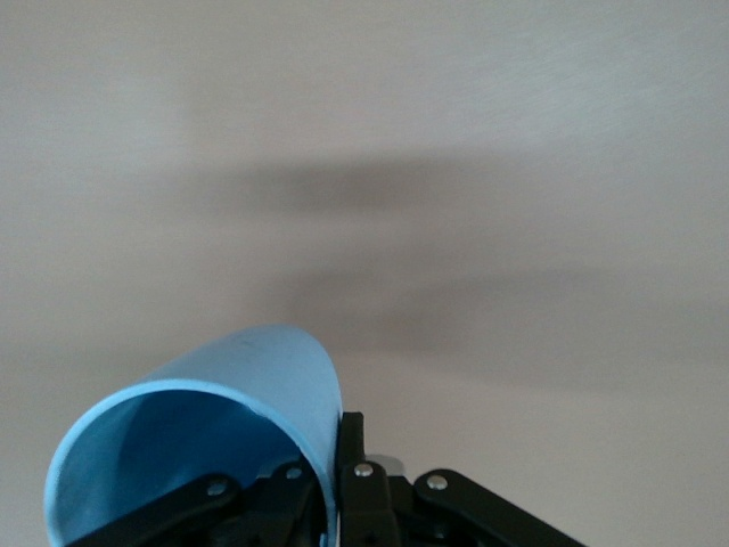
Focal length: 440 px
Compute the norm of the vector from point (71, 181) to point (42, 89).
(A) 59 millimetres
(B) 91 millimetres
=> A
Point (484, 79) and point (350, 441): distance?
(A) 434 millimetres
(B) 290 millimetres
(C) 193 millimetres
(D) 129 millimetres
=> C
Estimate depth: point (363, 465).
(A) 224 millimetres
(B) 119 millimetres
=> B
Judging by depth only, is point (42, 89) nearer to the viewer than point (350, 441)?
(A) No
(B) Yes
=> A
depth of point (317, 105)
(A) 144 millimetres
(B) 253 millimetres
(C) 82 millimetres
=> B
